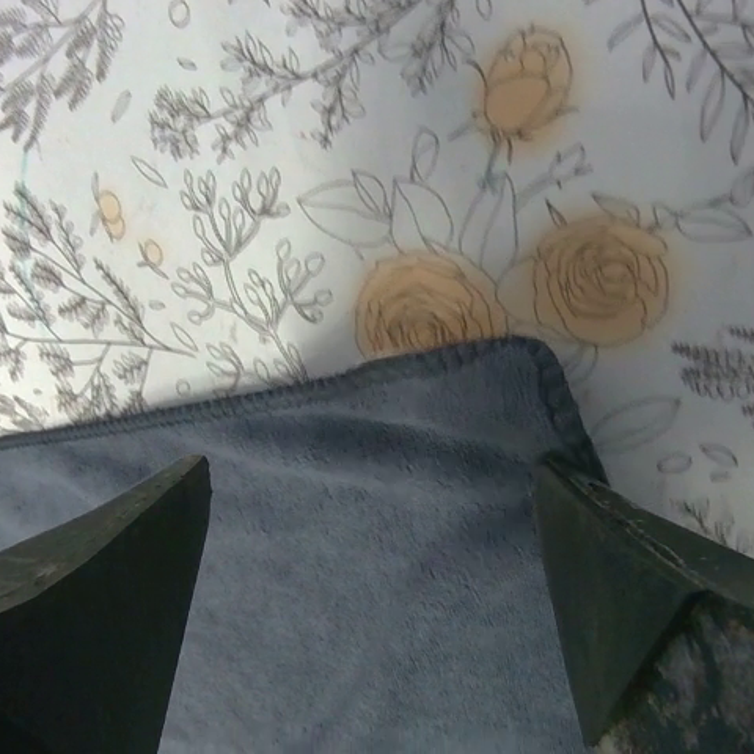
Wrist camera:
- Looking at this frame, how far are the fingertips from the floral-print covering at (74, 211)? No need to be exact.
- 13 centimetres
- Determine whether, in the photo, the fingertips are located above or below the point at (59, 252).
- below
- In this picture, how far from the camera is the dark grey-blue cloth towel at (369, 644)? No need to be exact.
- 20 centimetres
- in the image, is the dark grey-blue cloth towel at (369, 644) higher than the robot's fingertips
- no
